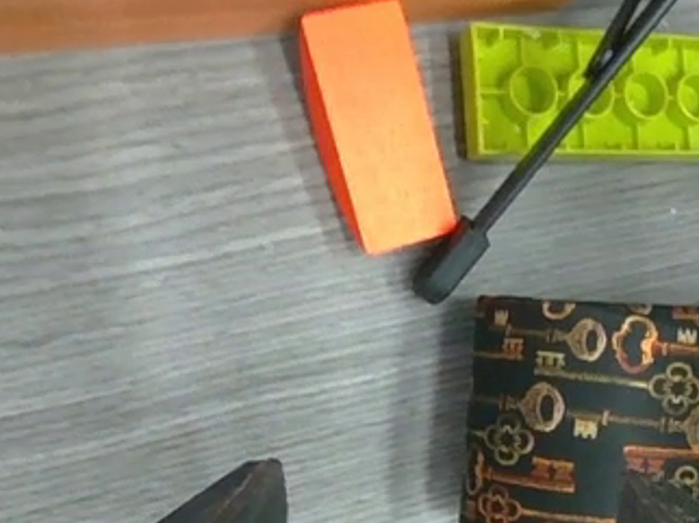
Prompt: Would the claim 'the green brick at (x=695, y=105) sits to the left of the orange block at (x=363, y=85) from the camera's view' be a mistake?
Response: Yes.

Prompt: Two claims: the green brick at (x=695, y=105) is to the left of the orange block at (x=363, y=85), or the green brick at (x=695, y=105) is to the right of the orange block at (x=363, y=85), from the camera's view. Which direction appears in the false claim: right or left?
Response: Left.

